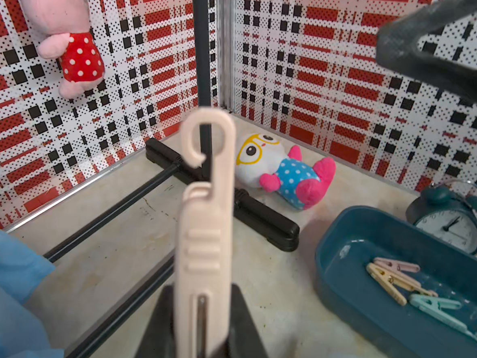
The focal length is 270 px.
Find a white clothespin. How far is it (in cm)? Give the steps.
Position in the image: (203, 244)
Edge pixels: (176, 248), (231, 250)
Apparent span = √((231 − 176)² + (250 − 248)²) = 55 px
Actual span ≈ 1.3 cm
Depth = focal length × actual span / apparent span = 270 × 1.3 / 55 = 6.4 cm
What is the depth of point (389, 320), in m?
0.362
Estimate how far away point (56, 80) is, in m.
0.526
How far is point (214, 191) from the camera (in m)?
0.064
